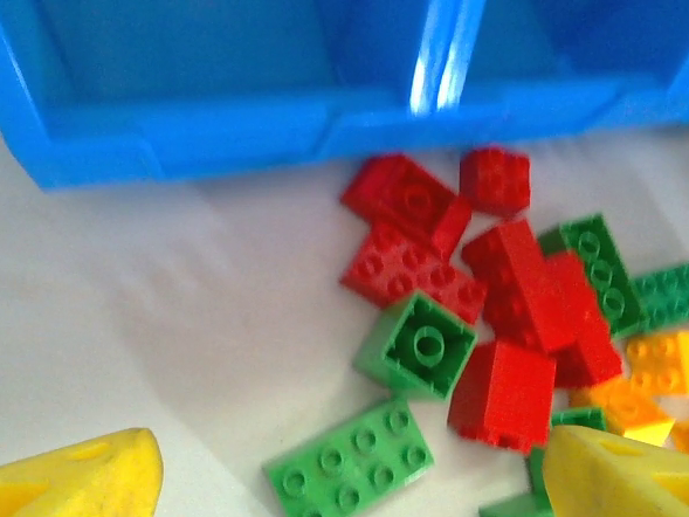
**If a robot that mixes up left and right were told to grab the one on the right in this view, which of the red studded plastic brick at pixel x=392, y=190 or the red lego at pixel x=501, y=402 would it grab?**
the red studded plastic brick

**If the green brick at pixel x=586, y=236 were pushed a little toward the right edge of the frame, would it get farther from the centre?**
yes

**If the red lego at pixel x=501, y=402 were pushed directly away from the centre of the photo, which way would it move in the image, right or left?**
right

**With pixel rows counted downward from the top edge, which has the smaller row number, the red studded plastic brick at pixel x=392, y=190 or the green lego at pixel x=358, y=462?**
the red studded plastic brick

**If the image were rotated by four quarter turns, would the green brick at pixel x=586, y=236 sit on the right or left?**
right

